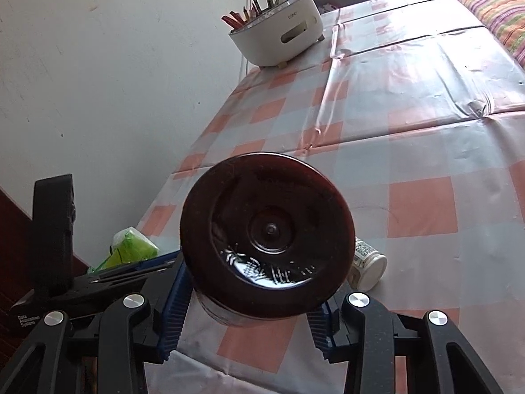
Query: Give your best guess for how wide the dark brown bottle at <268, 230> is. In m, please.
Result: 0.052 m
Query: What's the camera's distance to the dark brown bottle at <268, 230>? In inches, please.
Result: 3.3 in
